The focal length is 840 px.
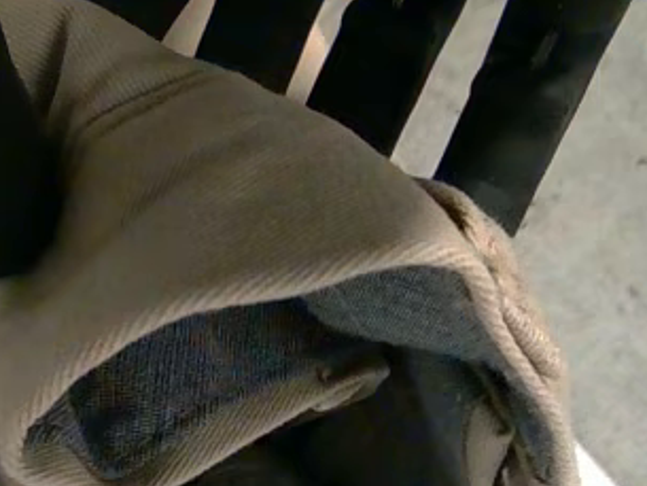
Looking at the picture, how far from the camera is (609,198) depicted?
0.544 metres

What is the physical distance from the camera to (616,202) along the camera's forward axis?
1.784ft

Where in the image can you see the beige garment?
(253,287)

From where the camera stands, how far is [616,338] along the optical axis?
547 mm

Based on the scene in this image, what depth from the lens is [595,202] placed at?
0.546 metres

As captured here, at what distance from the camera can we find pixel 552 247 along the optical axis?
1.818ft
